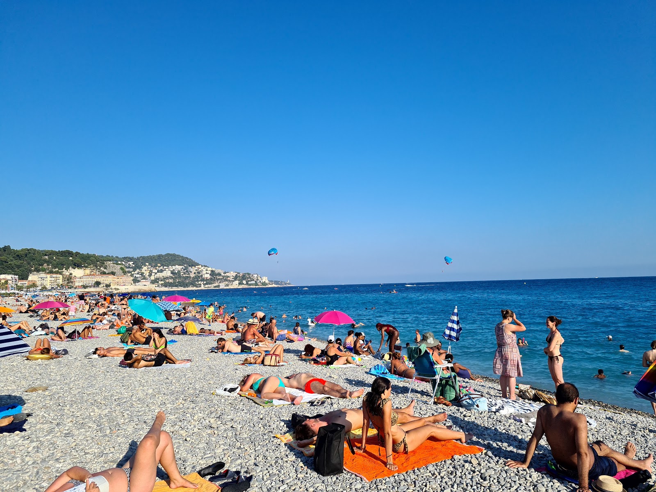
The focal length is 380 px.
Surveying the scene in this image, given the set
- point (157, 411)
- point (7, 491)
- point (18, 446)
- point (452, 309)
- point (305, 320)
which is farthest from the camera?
point (452, 309)

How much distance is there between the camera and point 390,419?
4.55m

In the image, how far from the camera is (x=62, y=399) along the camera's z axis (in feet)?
24.6

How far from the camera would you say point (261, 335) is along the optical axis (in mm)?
17312

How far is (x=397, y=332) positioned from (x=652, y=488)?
430 inches

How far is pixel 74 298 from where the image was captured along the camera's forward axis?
4741 centimetres

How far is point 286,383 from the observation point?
8.39 meters

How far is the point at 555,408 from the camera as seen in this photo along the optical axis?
4336mm

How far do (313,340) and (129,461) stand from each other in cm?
1778

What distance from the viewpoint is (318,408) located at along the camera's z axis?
283 inches

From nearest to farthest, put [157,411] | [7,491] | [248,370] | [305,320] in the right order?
1. [7,491]
2. [157,411]
3. [248,370]
4. [305,320]

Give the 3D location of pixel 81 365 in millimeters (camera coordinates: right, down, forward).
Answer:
(-7228, 3496, 11180)

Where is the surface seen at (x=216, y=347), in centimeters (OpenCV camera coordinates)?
(-449, 409, 1536)

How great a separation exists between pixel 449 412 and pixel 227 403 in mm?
4253

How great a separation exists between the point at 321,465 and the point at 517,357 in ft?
17.1

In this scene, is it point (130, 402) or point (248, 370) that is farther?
point (248, 370)

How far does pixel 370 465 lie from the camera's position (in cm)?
468

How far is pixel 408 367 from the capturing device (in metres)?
10.6

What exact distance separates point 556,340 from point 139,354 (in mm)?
11213

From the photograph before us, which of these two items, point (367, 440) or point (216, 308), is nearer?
point (367, 440)

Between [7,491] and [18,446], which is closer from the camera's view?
[7,491]

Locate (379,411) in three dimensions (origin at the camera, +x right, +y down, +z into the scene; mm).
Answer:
(622, 1990, 4570)

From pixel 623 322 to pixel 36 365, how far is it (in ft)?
114
